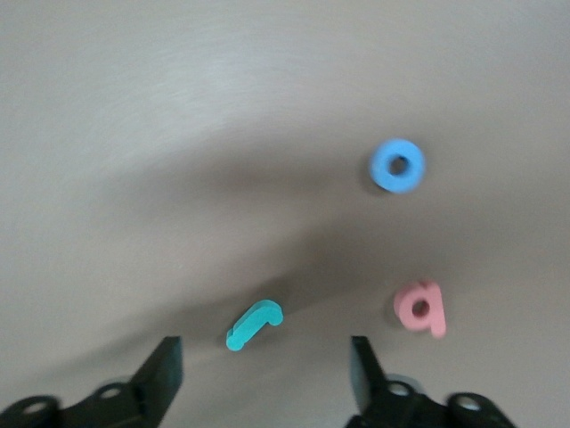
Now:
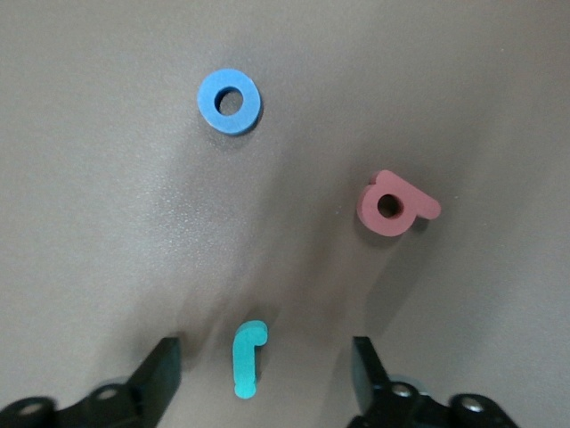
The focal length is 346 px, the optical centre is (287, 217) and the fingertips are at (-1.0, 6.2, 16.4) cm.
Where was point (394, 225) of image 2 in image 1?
[414, 323]
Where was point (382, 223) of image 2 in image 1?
[408, 317]
